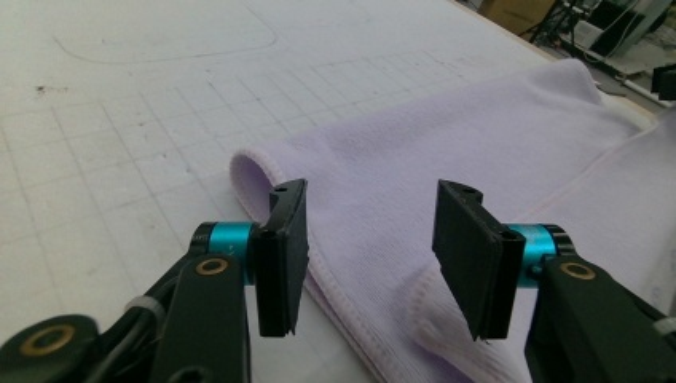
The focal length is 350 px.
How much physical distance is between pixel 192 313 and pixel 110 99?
169mm

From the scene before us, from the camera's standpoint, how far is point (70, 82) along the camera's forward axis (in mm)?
180

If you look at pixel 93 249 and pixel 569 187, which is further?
pixel 569 187

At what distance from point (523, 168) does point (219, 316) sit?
23.7 centimetres

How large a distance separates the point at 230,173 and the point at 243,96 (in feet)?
0.259

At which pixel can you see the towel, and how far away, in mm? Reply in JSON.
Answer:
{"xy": [445, 150], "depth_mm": 223}

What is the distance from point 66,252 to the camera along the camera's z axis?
0.396 feet

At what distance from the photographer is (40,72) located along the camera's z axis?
17.9 cm

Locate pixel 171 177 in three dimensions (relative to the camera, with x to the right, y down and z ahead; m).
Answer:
(-0.075, -0.006, 0.155)

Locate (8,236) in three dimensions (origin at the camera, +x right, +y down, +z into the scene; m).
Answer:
(-0.115, 0.016, 0.120)

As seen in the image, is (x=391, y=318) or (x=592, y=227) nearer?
(x=391, y=318)

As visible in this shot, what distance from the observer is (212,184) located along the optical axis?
0.159 m

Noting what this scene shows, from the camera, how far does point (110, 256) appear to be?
0.408 ft

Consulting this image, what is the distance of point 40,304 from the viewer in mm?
108

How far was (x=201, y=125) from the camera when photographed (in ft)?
0.603

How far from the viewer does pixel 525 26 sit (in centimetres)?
245.7

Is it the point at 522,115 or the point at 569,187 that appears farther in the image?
the point at 522,115

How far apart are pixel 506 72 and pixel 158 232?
35.8 centimetres
